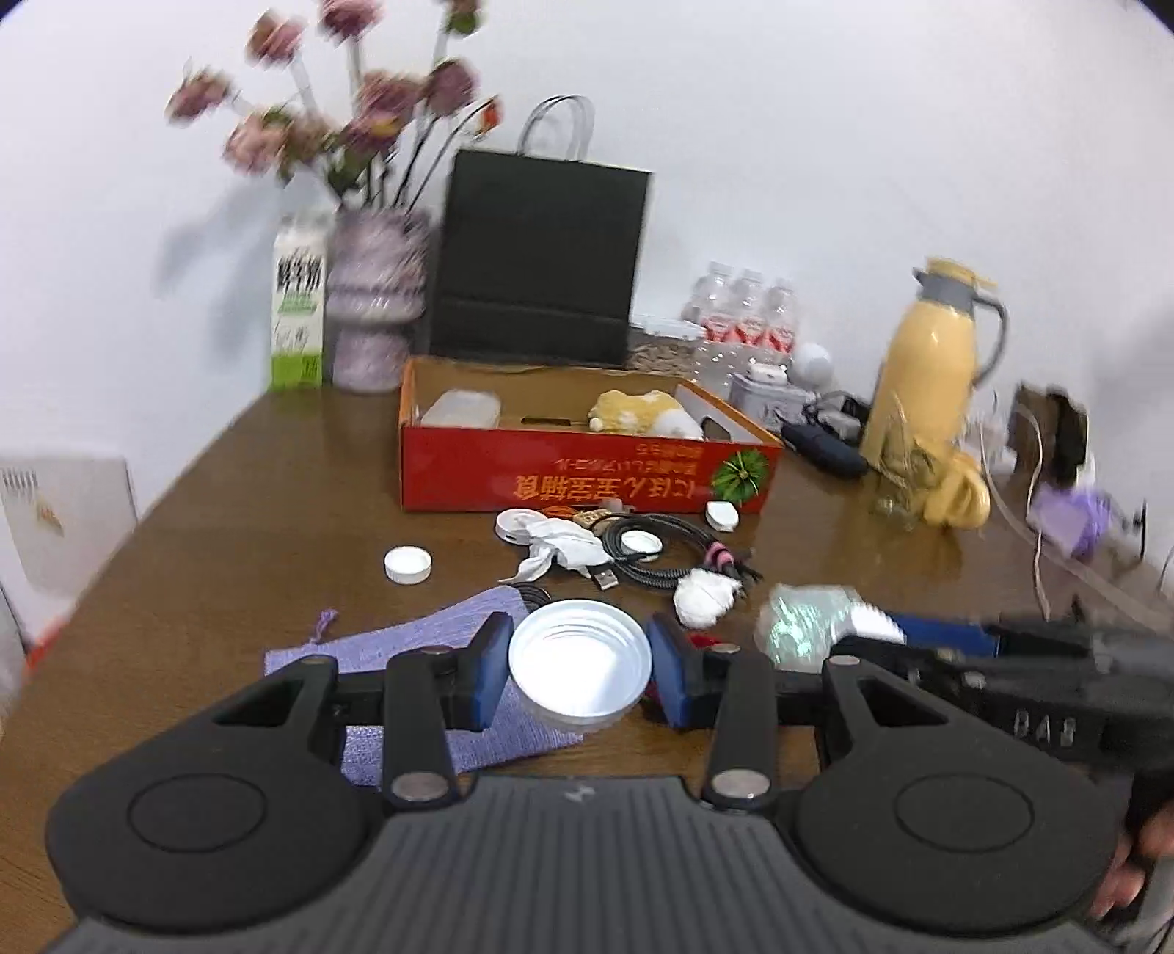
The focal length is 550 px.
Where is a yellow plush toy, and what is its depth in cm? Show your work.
Pixel: (646, 412)
Opposite edges: (590, 408), (690, 416)
Apparent size = √((690 - 590)² + (416 - 408)²) = 100 px
Actual size ≈ 10.9 cm
Depth = focal length × actual size / apparent size = 550 × 10.9 / 100 = 60.0 cm
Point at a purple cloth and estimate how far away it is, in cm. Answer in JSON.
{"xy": [453, 627], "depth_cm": 27.3}
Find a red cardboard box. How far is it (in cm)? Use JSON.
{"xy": [588, 470], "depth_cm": 42.9}
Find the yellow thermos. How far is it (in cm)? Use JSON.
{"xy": [929, 375], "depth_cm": 60.4}
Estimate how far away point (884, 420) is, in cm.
67.0
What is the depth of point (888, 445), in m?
0.540
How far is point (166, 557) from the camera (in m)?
0.299
